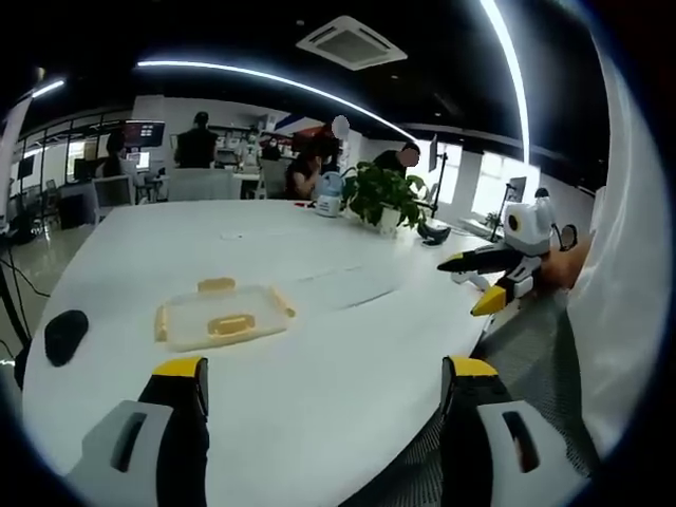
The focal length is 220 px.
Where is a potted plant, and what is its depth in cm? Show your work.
Position in the image: (378, 194)
Edge pixels: (344, 188), (421, 211)
Apparent size = √((421 − 344)² + (211 − 188)²) = 80 px
Actual size ≈ 32.7 cm
Depth = focal length × actual size ÷ apparent size = 220 × 32.7 ÷ 80 = 89.9 cm
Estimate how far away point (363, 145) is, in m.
6.465
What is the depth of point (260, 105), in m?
4.652
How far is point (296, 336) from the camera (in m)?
0.283
